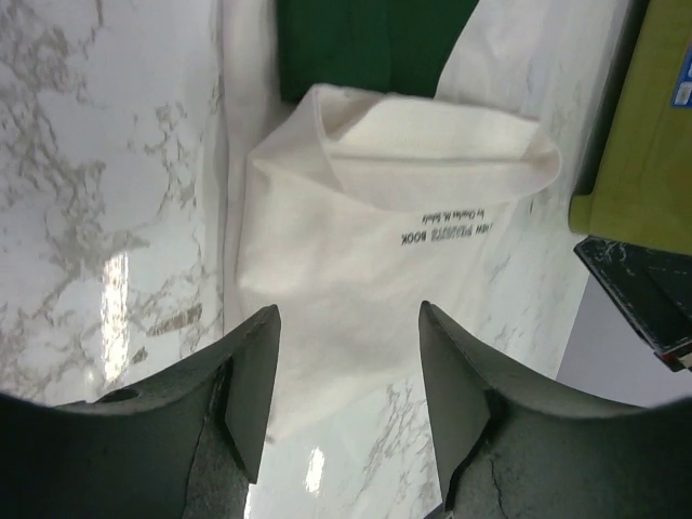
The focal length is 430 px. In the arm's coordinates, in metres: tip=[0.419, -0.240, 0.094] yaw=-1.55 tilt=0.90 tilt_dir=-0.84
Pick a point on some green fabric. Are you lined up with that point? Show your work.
Green fabric: at (381, 45)
Spot straight below the gripper: (247, 265)
Offset right in the image ≈ 0.074 m
Offset up in the image ≈ 0.096 m
Image right, in the arm's axes = (cos(yaw), sin(yaw)) = (cos(-1.55), sin(-1.55)) = (0.021, -1.000)
Image up, in the arm's axes = (-sin(yaw), cos(yaw)) = (1.000, 0.021)
Move = offset right × image right + offset up × image up = 0.074 × (0.021, -1.000) + 0.096 × (1.000, 0.021) = (0.098, -0.072) m
New position = tip + move = (0.419, -0.240) + (0.098, -0.072) = (0.517, -0.312) m
Distance to move = √(0.098² + (-0.072)²) = 0.122 m
Lined up (within 0.02 m)? 0.122 ≥ 0.02, so no
